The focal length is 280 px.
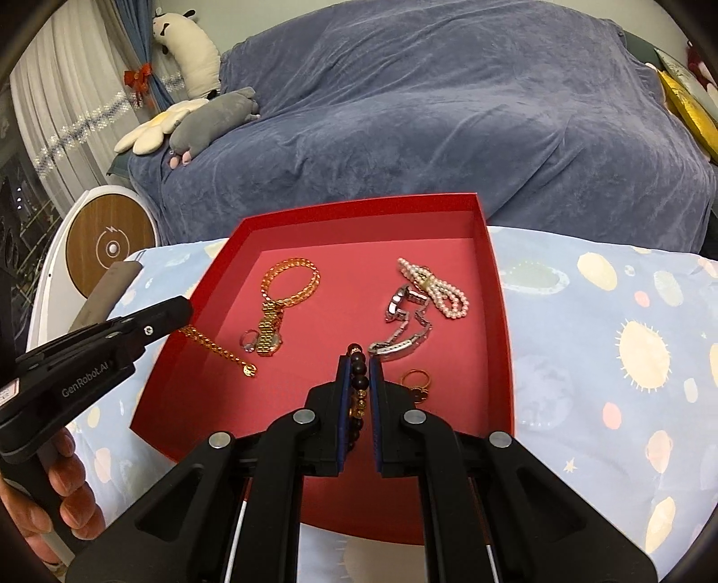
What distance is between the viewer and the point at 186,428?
0.178 metres

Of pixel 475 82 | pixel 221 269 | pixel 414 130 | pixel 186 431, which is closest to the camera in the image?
pixel 186 431

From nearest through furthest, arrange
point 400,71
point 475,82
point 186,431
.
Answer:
point 186,431 < point 475,82 < point 400,71

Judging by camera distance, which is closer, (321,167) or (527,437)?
(527,437)

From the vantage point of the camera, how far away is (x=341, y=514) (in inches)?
4.77

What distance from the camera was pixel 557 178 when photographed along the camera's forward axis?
0.493 meters

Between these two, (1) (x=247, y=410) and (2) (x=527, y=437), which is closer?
(2) (x=527, y=437)

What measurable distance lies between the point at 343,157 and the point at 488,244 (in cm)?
57.2

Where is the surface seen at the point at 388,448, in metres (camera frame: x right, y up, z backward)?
(0.008, -0.045, -0.070)

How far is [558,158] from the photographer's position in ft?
1.536

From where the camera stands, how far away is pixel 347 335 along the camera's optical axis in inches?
8.18

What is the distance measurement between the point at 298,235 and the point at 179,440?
0.760ft

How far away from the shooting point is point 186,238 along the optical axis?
0.976 meters

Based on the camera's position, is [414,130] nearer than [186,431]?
No

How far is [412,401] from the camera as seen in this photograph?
0.293 ft

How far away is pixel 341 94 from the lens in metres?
0.814

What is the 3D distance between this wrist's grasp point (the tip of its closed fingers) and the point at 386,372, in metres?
0.057

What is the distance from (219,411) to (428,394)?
0.522 feet

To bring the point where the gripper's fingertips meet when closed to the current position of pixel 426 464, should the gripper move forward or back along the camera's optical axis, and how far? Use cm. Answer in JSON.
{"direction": "back", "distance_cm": 7.0}

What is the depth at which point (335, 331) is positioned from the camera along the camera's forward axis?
8.36 inches

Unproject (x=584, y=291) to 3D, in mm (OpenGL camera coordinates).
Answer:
(190, 0, -176)

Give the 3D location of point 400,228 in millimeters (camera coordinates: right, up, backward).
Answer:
(39, 59, -251)

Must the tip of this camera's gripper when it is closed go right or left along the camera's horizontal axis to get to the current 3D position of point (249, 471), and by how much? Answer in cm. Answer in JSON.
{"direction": "left", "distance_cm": 3.3}

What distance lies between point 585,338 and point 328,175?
0.673m

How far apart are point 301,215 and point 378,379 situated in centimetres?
20.3

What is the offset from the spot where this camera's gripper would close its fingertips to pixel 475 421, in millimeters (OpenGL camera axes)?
(68, -42, -13)

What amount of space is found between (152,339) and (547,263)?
11.58 inches
